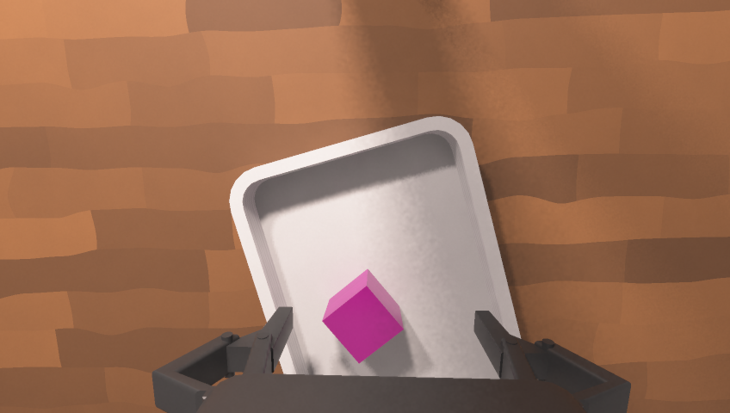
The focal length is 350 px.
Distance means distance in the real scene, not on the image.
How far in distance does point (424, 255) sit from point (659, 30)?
7.24 inches

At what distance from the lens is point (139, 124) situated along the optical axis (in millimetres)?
209

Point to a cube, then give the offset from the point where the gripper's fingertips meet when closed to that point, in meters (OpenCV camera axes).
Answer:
(363, 316), offset (-0.010, 0.001, 0.007)

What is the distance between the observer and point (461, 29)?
0.198m

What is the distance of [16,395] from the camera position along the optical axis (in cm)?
23.1

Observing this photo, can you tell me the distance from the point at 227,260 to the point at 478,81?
18.6cm

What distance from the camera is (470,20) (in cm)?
19.7

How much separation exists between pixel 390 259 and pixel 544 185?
0.336ft

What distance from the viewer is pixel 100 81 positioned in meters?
0.206

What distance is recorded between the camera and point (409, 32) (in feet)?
0.652

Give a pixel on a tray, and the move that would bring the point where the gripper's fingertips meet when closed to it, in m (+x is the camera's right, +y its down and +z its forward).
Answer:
[383,231], offset (0.002, -0.043, 0.033)

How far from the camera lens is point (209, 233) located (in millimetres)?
215

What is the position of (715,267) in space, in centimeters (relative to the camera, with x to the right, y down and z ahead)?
(21.3, 3.7, 20.9)

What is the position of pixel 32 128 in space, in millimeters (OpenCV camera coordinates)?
(-203, -48, 211)

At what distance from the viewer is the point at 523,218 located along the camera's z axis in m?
0.209

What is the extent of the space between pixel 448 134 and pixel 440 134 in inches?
0.52
